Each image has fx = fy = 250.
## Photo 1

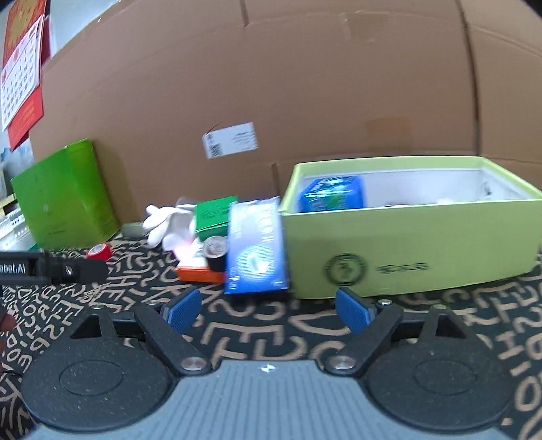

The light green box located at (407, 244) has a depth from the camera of 17.8 cm.
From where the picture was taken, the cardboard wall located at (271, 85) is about 31.0 cm away.
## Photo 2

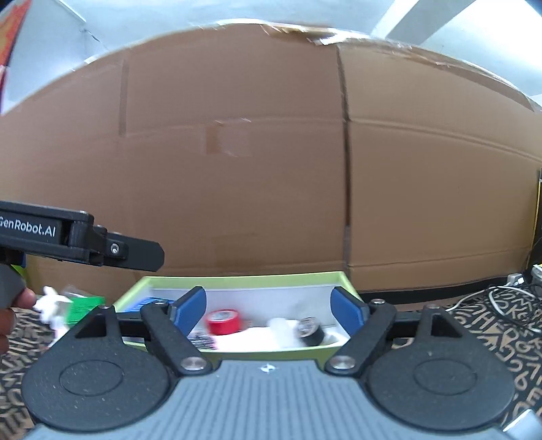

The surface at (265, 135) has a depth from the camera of 33.6 cm.
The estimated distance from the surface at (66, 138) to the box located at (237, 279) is 39.7 cm.
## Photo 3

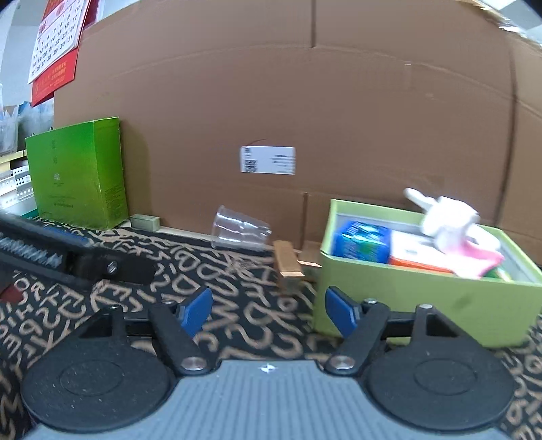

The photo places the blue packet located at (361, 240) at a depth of 23.6 cm.
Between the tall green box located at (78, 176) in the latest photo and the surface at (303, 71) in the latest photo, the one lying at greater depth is the tall green box located at (78, 176) in the latest photo.
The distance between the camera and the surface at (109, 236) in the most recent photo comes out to 39.3 cm.
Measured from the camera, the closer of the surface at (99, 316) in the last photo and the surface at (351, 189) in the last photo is the surface at (99, 316) in the last photo.
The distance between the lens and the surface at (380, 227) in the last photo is 26.1 cm.
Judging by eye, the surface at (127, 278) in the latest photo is 12.8 cm from the camera.
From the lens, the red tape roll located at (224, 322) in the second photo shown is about 30.2 cm away.
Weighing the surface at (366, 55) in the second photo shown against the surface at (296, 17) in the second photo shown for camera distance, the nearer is the surface at (366, 55) in the second photo shown.
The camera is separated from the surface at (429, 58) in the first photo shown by 24.3 cm.
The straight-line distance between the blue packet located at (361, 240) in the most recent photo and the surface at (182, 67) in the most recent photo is 37.1 cm.
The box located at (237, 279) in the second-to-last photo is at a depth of 33.5 cm.
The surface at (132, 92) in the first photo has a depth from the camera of 34.1 cm.
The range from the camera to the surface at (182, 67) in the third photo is 32.9 cm.
